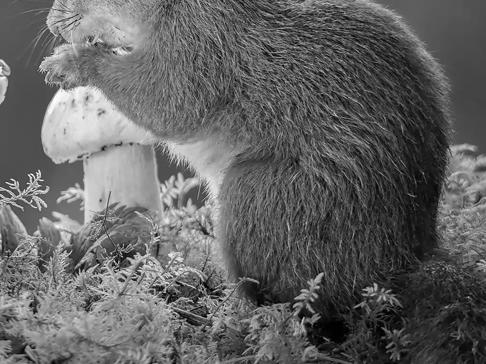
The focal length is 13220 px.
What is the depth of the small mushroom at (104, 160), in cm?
459.0
